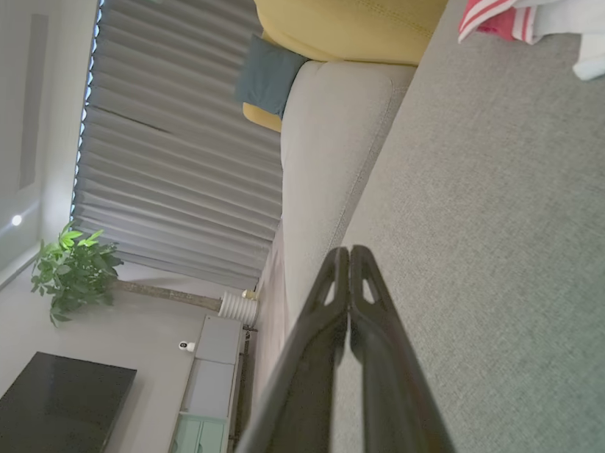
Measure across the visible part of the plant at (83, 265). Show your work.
Real size ~ 71.5 cm
Edge pixels: (32, 286), (113, 254)
Apparent size = sqrt((113 - 32)**2 + (286 - 254)**2) = 87 px
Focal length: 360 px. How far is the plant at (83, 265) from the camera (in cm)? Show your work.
Distance from the camera = focal length * real size / apparent size = 360 * 71.5 / 87 = 295.9 cm
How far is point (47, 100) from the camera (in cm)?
324.7
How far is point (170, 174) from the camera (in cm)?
372.0
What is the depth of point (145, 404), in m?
2.693
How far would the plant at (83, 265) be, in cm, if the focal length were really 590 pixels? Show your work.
Distance from the camera = focal length * real size / apparent size = 590 * 71.5 / 87 = 484.9 cm
